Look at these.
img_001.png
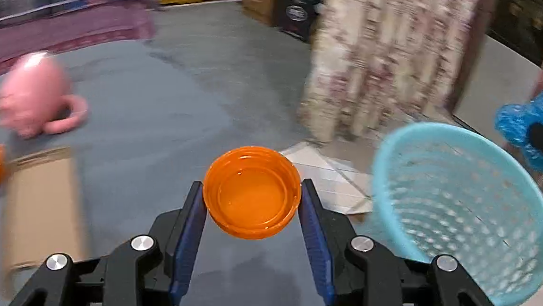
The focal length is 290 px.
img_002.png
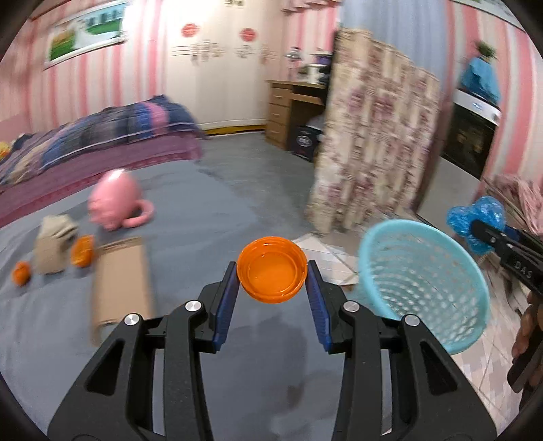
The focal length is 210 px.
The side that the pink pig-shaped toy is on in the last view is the left.
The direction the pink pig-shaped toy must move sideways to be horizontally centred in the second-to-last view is right.
